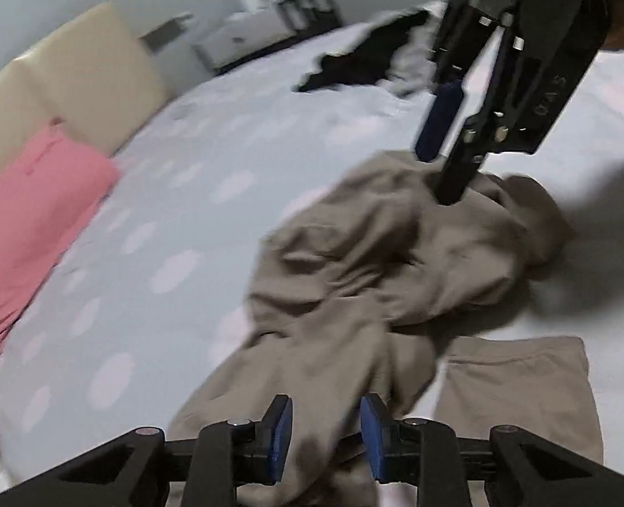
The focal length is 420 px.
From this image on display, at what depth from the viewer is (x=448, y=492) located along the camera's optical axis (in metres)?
0.06

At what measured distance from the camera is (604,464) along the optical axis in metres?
0.14

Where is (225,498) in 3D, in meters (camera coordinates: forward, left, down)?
(0.065, 0.016, 0.044)

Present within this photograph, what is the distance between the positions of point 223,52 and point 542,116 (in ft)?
5.73

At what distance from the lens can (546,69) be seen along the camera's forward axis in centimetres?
11.8

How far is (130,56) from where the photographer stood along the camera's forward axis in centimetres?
130.5

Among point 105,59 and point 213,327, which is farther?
point 105,59

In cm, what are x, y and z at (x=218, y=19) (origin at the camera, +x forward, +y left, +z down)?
(170.6, 43.9, -111.8)

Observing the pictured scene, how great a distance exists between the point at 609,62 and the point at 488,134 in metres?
0.37

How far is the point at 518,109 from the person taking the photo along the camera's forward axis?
0.14 metres

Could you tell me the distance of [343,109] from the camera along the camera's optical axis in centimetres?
55.5

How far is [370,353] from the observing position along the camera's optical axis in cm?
19.8

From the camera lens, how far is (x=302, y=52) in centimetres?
98.1

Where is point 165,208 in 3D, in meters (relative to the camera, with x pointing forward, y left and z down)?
(0.639, 0.234, -0.077)

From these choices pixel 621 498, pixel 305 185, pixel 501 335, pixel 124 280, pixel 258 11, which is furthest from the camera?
pixel 258 11

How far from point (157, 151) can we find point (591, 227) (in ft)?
3.19

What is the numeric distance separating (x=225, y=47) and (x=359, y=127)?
1.38 meters

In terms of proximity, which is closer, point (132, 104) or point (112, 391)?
point (112, 391)

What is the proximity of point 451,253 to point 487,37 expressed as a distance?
0.393 feet

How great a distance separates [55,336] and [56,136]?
733 millimetres

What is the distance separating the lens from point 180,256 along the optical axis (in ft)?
1.58

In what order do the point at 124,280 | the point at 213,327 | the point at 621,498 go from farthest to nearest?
the point at 124,280
the point at 213,327
the point at 621,498

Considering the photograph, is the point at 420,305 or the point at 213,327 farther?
the point at 213,327
